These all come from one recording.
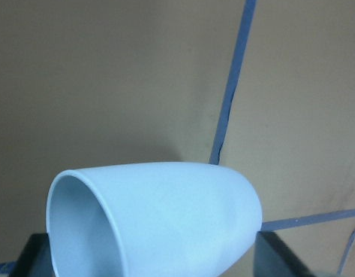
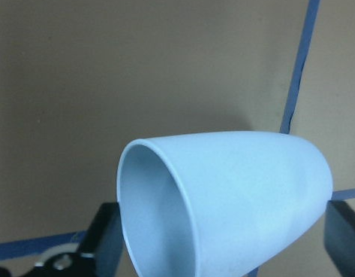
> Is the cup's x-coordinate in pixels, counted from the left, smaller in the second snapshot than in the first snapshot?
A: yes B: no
B
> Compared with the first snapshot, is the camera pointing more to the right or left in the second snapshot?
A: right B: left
B
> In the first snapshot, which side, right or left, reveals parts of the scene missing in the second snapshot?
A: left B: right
B
